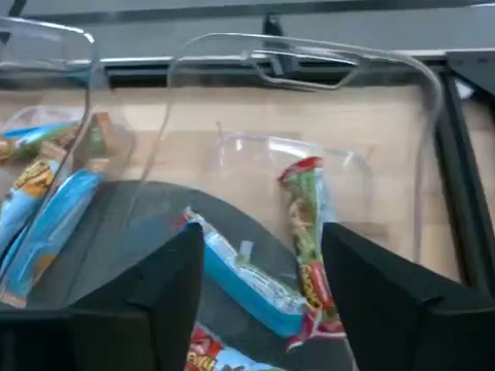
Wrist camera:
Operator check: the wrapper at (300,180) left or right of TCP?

right

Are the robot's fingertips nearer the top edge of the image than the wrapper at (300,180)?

no

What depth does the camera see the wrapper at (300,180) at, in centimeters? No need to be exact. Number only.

27

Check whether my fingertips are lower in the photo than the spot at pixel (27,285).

no

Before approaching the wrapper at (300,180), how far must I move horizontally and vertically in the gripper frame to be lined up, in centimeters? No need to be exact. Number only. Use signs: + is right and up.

(4, -4)

